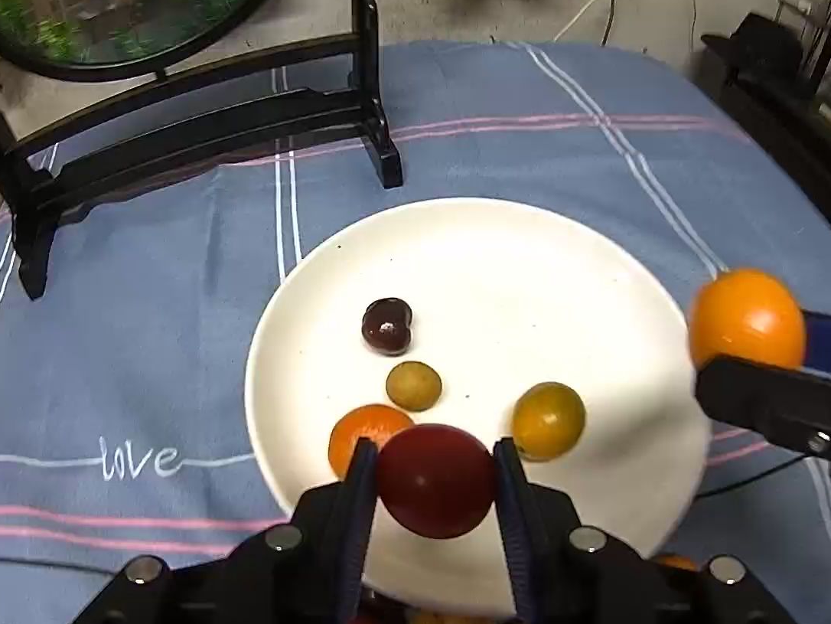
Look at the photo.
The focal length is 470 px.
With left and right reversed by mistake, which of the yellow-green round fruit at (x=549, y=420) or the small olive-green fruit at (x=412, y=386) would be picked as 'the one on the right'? the small olive-green fruit
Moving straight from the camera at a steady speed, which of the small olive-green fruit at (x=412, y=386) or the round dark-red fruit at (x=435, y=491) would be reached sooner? the round dark-red fruit
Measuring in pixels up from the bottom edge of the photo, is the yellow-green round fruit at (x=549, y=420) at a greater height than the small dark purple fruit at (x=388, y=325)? no
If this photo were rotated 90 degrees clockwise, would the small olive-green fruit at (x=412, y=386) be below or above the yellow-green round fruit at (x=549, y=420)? above
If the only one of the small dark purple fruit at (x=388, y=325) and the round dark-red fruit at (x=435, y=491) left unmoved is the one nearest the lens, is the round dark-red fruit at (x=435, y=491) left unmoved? yes
